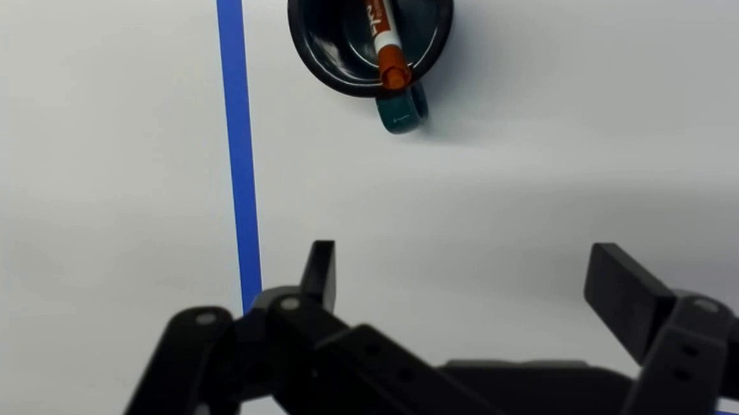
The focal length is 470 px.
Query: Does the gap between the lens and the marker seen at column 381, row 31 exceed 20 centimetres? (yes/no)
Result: yes
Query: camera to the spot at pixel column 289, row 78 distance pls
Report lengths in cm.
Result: roughly 40.3 centimetres
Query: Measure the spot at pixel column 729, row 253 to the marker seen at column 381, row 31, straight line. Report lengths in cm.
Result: roughly 31.8 centimetres
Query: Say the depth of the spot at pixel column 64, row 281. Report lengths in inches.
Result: roughly 21.5 inches
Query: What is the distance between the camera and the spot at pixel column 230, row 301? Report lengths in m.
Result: roughly 0.499 metres
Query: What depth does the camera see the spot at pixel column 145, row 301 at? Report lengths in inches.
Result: roughly 20.8 inches
